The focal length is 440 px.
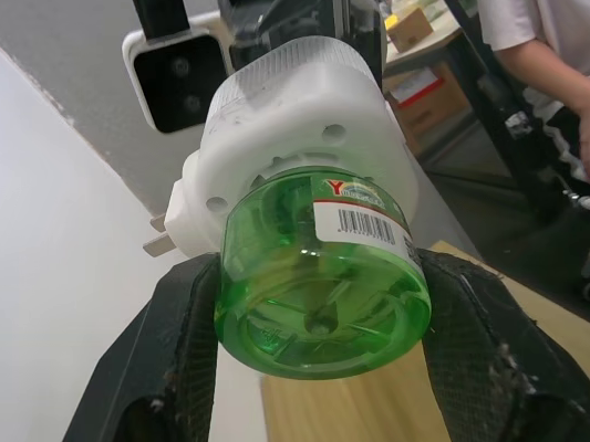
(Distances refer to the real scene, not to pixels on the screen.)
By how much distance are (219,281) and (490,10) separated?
102.2 centimetres

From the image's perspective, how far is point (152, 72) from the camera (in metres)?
0.19

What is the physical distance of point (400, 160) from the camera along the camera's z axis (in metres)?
0.10

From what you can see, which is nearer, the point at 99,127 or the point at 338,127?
the point at 338,127

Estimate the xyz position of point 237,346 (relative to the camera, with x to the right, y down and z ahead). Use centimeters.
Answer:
(-1.2, 2.5, 8.8)

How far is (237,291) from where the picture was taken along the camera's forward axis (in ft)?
0.27

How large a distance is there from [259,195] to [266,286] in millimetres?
22

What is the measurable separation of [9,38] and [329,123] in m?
0.68

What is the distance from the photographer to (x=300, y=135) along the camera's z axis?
0.343 feet

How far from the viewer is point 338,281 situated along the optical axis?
0.08m

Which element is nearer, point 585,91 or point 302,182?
point 302,182

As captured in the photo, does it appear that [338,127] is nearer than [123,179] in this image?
Yes

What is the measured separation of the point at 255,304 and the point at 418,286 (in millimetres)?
30

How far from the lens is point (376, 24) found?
0.17 meters

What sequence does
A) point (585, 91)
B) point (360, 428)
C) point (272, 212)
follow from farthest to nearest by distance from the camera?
point (585, 91), point (360, 428), point (272, 212)

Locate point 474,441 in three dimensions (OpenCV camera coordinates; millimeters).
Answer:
(29, 35, 70)

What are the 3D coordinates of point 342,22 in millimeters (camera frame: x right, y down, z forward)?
(14, -60, 134)

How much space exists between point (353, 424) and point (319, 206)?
38.2 cm

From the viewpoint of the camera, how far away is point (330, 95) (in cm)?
10.2

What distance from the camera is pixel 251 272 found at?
8.0cm

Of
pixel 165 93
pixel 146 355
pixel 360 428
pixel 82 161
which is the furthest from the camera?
pixel 82 161

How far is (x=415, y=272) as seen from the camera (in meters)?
0.08

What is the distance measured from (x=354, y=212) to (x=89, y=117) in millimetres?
657
